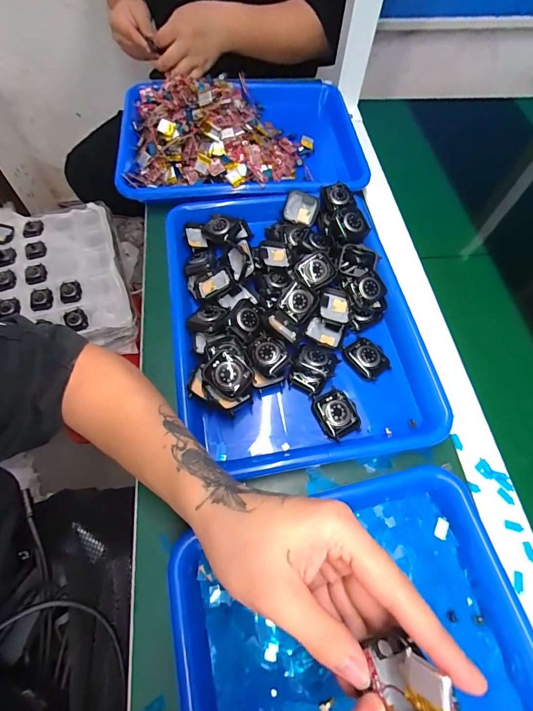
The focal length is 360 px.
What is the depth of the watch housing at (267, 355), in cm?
35.6
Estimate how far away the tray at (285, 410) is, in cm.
38.6
